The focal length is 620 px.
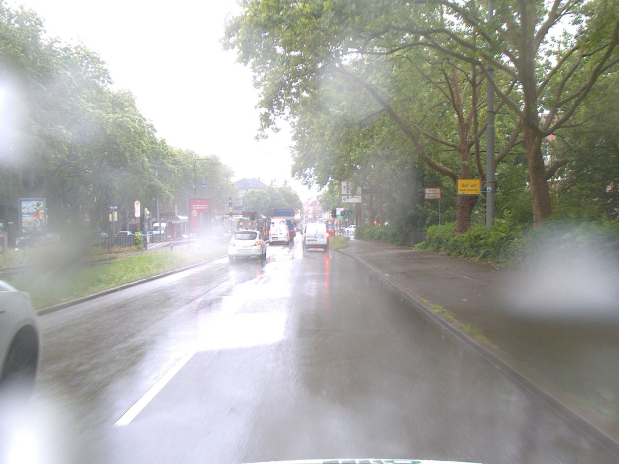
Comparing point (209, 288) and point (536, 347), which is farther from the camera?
point (209, 288)

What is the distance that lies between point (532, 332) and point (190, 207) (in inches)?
1142

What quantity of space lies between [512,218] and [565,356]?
47.5 feet

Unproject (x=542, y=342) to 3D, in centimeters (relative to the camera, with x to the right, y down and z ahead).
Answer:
(294, 134, 777)

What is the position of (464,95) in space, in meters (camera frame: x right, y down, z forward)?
(8.02, -6.76, 32.00)

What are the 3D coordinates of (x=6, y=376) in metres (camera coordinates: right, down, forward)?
(-2.38, 1.08, 5.03)

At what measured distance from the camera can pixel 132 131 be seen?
63.3m

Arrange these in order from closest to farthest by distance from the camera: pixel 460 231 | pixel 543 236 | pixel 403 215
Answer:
pixel 543 236 < pixel 460 231 < pixel 403 215

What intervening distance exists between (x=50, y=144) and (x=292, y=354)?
50.5m

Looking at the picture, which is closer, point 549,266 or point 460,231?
point 549,266

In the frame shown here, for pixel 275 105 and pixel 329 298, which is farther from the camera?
pixel 329 298

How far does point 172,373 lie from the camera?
6733 mm

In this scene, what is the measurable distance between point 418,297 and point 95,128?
55.5 metres

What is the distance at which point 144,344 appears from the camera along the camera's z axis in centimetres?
845

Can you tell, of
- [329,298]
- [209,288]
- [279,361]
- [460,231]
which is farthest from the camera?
[329,298]

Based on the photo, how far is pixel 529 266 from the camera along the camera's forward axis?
60.1 ft

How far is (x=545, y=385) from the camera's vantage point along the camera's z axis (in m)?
5.78

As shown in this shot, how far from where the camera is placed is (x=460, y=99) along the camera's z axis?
1233 inches

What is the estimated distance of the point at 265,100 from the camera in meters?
25.1

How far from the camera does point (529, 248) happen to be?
60.1ft

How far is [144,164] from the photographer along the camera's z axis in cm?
7886

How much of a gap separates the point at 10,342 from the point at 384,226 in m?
49.1

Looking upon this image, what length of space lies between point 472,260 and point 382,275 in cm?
638
